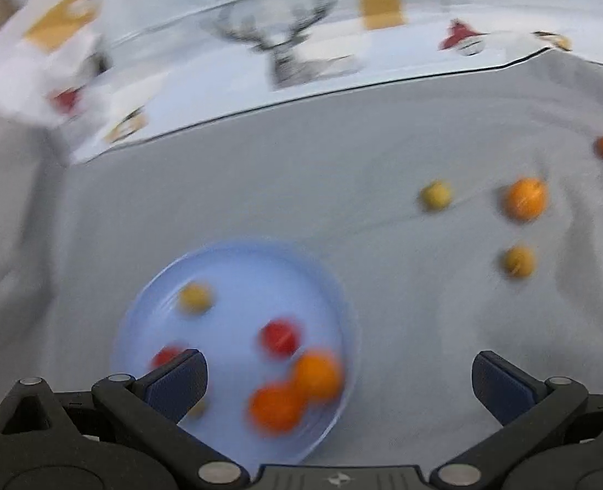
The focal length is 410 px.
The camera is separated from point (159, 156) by 0.458 m.
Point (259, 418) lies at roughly 0.262 m from the camera.
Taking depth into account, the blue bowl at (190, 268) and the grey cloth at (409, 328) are 0.188 m apart.
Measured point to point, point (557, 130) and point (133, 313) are 0.462 m apart.
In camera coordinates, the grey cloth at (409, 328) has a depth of 0.300 m.
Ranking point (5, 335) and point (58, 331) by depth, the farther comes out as point (58, 331).
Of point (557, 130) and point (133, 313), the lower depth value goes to point (133, 313).
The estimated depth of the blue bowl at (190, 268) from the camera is 0.343 m.
